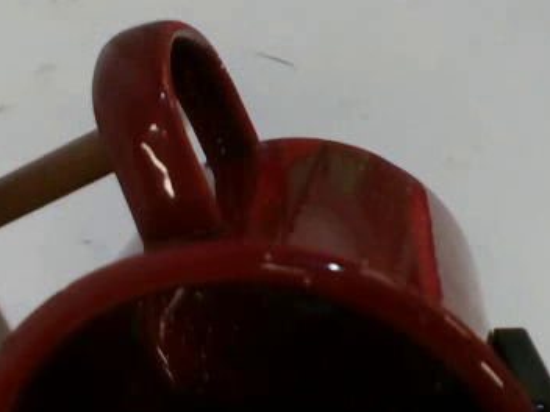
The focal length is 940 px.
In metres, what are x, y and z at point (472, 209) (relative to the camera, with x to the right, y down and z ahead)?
(0.112, 0.002, 0.530)

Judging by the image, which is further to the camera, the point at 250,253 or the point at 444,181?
the point at 444,181

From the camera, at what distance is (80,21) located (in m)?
0.614

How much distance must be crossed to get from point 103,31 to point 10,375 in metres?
0.501

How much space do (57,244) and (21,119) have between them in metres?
0.092

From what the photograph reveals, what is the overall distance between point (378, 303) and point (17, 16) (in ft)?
1.779

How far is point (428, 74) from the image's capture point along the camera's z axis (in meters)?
0.586

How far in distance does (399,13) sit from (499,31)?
65 mm

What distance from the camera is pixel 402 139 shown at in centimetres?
55.9

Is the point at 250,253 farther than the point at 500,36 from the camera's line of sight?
No

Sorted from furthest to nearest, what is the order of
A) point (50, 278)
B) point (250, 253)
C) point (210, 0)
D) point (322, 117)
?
point (210, 0) > point (322, 117) > point (50, 278) > point (250, 253)

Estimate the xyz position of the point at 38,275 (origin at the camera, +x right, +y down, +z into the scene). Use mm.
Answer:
(-127, 37, 515)

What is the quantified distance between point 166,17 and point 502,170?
23.6 centimetres

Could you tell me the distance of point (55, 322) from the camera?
0.424 feet

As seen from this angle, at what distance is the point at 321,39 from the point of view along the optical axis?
0.602 m

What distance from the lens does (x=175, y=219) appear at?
0.132 metres

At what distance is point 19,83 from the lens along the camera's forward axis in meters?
0.587

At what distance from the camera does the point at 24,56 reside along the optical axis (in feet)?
1.965

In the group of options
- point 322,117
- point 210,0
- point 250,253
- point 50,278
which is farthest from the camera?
point 210,0

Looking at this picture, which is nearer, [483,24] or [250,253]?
[250,253]

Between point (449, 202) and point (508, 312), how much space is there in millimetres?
75

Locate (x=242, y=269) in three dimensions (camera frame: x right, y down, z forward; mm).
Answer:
(-4, 8, 122)

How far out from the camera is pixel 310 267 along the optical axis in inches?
4.81
